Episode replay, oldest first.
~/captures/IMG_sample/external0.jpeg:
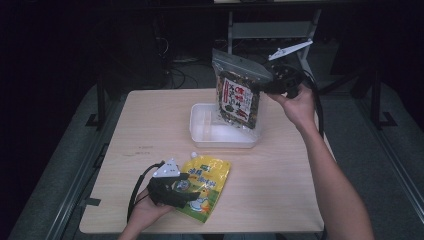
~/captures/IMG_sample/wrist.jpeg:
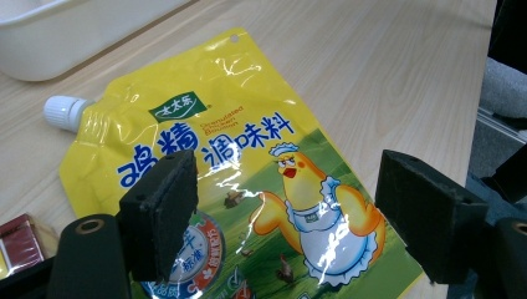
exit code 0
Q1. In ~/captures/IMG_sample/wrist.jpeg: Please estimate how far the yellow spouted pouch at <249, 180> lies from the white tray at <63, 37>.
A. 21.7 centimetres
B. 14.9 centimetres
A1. B. 14.9 centimetres

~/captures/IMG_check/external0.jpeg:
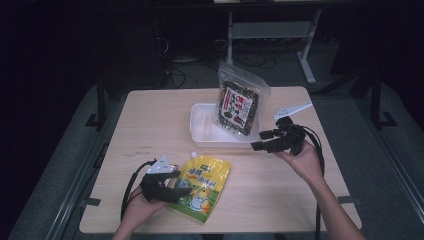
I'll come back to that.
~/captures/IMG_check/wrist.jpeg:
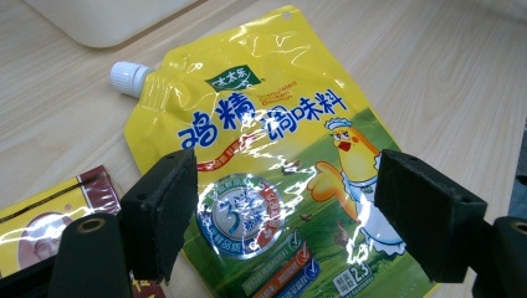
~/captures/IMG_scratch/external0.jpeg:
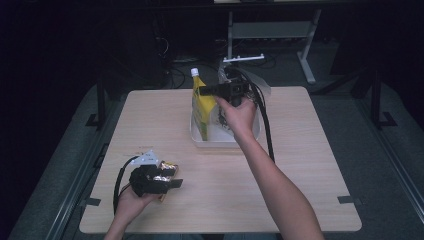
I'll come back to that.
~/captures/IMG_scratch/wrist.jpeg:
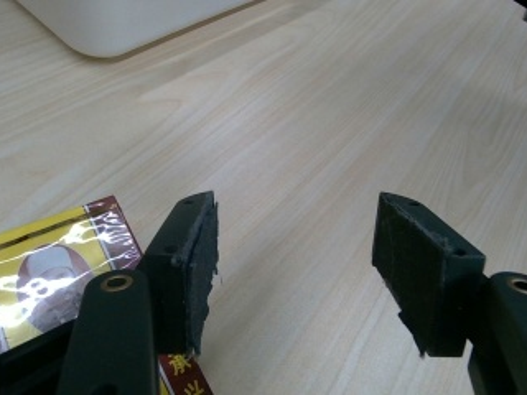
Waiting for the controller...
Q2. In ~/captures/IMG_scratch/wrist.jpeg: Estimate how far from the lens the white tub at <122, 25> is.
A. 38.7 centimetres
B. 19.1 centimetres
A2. B. 19.1 centimetres

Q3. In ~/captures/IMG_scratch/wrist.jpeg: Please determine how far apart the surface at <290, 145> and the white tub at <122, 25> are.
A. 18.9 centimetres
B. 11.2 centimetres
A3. B. 11.2 centimetres

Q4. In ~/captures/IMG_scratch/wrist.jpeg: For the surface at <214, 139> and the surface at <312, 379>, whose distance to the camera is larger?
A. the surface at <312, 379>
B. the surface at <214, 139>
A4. B. the surface at <214, 139>

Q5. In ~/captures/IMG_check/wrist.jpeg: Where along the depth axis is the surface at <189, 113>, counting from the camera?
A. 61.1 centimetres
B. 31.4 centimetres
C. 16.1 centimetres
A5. C. 16.1 centimetres

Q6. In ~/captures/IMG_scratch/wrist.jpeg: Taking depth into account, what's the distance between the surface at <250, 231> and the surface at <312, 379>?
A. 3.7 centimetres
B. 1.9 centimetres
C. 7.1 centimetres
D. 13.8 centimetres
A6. C. 7.1 centimetres

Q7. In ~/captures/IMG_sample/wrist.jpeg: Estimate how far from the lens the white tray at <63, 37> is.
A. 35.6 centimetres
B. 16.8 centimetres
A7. B. 16.8 centimetres

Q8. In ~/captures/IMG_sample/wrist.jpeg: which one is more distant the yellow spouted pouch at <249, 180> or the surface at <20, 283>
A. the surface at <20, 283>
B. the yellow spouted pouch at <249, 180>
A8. B. the yellow spouted pouch at <249, 180>

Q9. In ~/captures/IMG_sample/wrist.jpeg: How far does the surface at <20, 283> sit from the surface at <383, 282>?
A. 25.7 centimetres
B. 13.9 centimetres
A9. B. 13.9 centimetres

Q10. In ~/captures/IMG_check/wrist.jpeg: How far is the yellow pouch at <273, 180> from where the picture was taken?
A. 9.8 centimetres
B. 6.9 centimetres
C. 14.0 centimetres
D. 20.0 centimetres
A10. C. 14.0 centimetres

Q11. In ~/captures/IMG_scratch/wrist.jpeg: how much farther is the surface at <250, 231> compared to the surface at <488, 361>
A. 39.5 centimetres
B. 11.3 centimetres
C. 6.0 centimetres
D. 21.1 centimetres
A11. B. 11.3 centimetres

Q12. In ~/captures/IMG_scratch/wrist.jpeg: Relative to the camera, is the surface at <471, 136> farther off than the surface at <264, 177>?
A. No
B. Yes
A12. B. Yes

